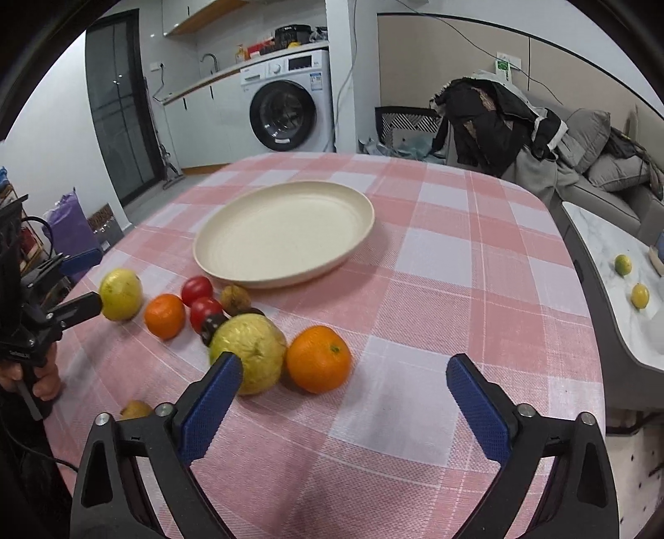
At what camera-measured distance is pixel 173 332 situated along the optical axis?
17.9 cm

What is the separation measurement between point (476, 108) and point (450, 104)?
12.7 centimetres

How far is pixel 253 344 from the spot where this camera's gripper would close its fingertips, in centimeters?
5.1

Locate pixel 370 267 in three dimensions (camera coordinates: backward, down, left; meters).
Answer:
(-0.234, -0.019, -0.025)

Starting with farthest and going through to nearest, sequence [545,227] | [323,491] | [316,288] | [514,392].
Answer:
[545,227], [316,288], [514,392], [323,491]

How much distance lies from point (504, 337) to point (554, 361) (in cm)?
5.2

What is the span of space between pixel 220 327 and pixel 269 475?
94mm

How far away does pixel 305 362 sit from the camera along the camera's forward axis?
0.447ft

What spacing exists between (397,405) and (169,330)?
0.186 metres

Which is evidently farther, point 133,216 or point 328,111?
point 133,216

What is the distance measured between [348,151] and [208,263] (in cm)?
137.2

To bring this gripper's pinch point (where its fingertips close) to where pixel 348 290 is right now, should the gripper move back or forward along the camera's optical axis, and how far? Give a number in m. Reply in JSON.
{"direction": "forward", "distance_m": 0.085}

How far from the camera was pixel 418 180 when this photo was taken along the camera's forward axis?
0.377m

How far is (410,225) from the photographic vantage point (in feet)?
0.922

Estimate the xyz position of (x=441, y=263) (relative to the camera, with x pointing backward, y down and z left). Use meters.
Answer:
(-0.232, -0.023, -0.095)

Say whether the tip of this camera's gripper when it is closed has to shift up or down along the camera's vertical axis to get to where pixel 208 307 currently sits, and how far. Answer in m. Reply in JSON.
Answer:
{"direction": "up", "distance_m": 0.022}

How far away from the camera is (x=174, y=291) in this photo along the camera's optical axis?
0.228 m

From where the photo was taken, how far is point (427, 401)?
0.468ft

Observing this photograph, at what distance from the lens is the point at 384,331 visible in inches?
7.22

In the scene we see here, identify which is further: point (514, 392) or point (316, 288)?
point (316, 288)

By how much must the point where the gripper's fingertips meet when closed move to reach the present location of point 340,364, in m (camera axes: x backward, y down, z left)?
(-0.010, 0.007, 0.003)

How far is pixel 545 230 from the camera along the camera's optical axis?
0.273 m

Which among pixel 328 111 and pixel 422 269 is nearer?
pixel 422 269

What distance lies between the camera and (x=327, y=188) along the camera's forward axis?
31.6 centimetres

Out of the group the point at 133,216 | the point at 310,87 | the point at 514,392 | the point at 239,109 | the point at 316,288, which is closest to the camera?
the point at 514,392

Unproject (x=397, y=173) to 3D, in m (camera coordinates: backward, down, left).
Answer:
(-0.402, -0.199, -0.094)

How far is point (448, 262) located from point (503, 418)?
0.193 m
